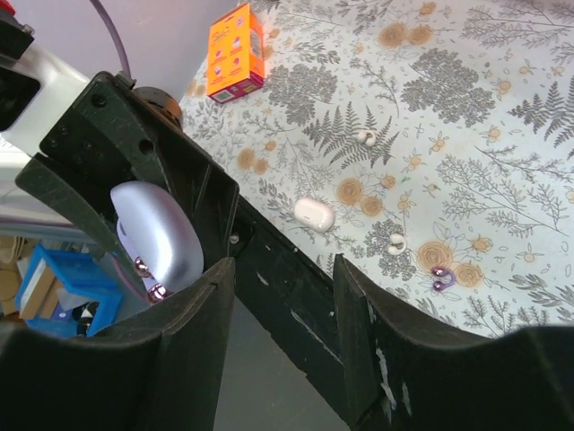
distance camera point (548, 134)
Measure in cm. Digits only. 38.7
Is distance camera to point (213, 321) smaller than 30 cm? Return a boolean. true
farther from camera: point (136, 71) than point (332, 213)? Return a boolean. true
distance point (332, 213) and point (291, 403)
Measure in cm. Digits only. 27.9
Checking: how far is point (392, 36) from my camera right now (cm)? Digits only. 51.2
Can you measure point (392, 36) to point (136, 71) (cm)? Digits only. 50.9
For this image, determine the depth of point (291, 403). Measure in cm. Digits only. 50.2
